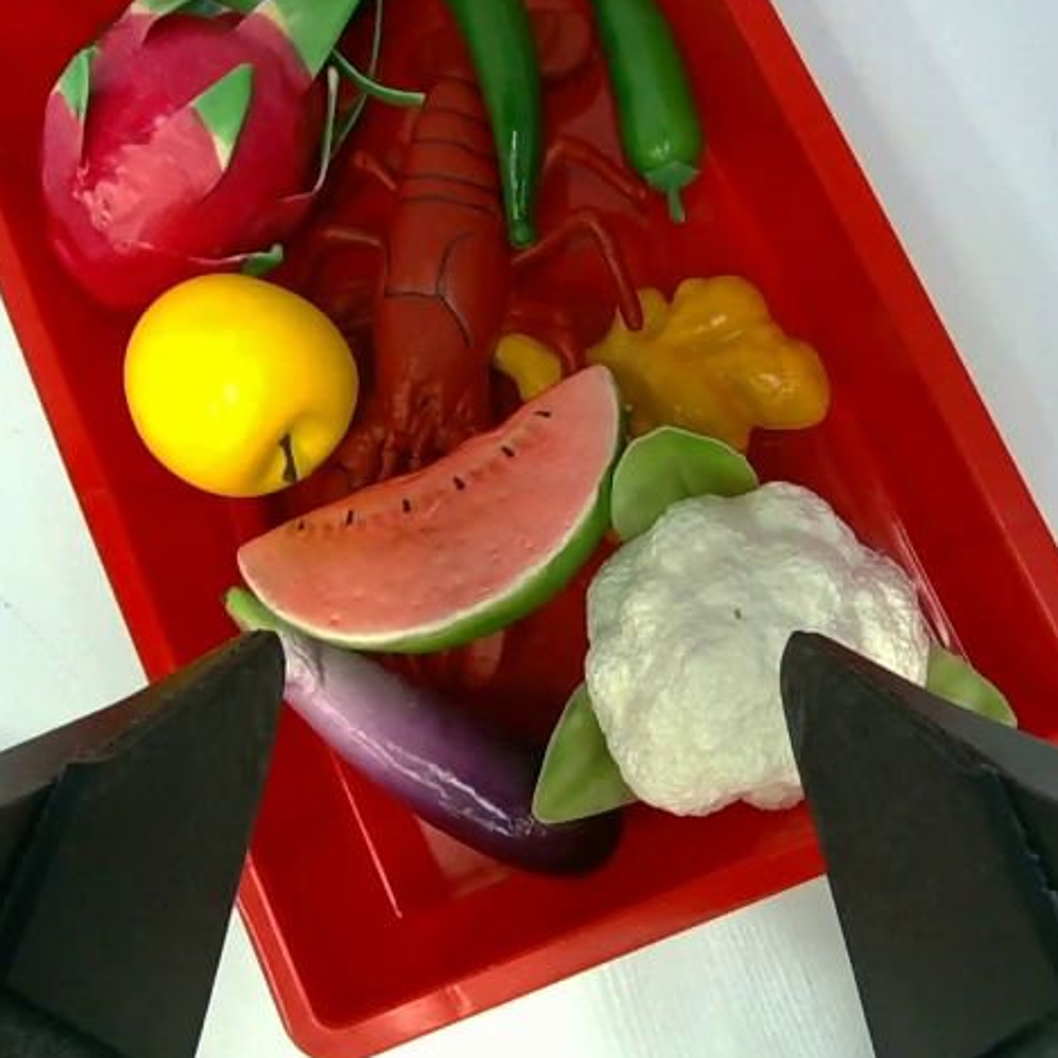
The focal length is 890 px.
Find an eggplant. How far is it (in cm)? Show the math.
Location: (462, 772)
Edge pixels: (385, 787), (434, 695)
Apparent span = √((434 - 385)² + (787 - 695)²) = 104 px
True span ≈ 3.7 cm
Distance from the camera = focal length × true span / apparent span = 890 × 3.7 / 104 = 31.7 cm
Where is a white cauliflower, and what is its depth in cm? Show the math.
Location: (697, 606)
Edge pixels: (617, 762), (854, 538)
Apparent span = √((854 - 617)² + (762 - 538)²) = 326 px
True span ≈ 10.9 cm
Distance from the camera = focal length × true span / apparent span = 890 × 10.9 / 326 = 29.8 cm
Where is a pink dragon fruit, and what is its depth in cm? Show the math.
Location: (184, 132)
Edge pixels: (44, 149), (328, 149)
Apparent span = 328 - 44 = 284 px
True span ≈ 10.1 cm
Distance from the camera = focal length × true span / apparent span = 890 × 10.1 / 284 = 31.7 cm
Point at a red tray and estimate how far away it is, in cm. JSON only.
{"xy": [389, 934], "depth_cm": 34.8}
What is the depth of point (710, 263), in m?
0.360
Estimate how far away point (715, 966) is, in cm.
35.1
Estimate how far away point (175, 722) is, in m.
0.107
